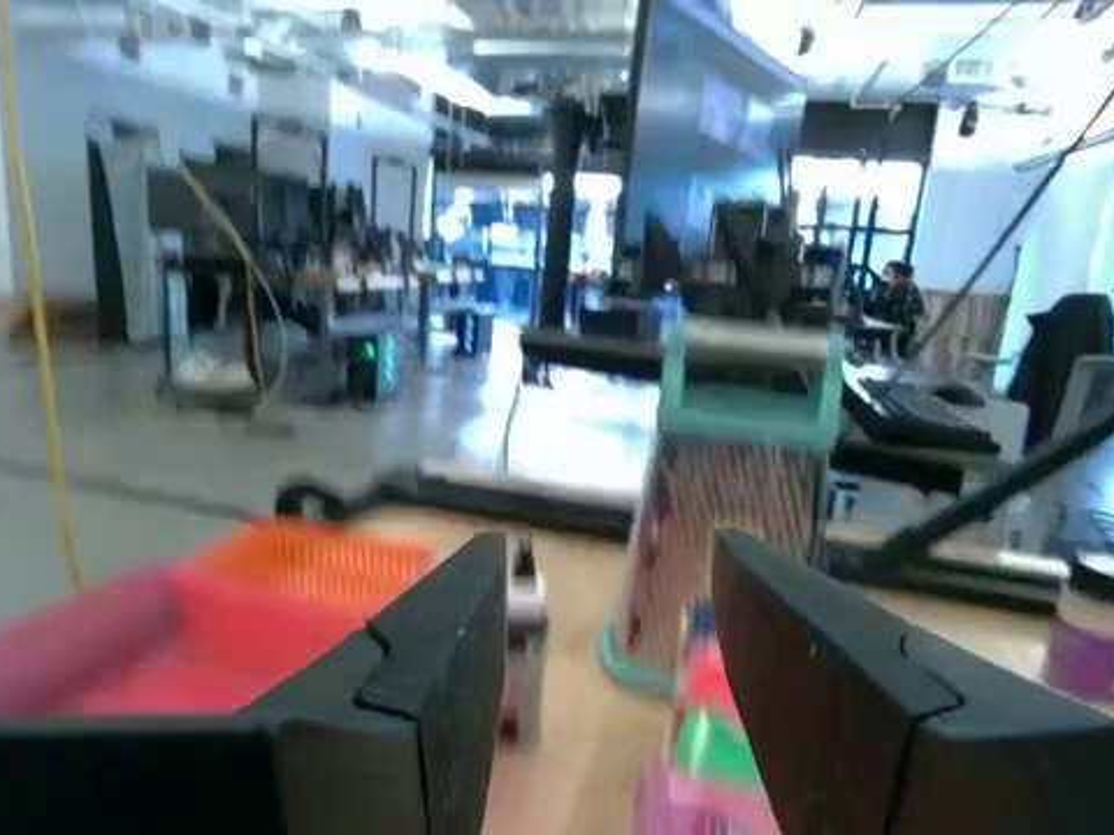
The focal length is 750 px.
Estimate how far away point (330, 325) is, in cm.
474.7
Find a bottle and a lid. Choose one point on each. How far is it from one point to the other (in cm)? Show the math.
Bottle: at (525, 636), depth ≈ 41.7 cm
Lid: at (1103, 581), depth ≈ 48.2 cm
Difference across the image ≈ 37.4 cm
Depth difference = 48.2 - 41.7 = 6.5 cm
Distance = sqrt(difference across the image^2 + depth difference^2) = sqrt(37.4^2 + 6.5^2) = 38.0 cm
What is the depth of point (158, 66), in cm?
488.3
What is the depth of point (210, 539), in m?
2.69
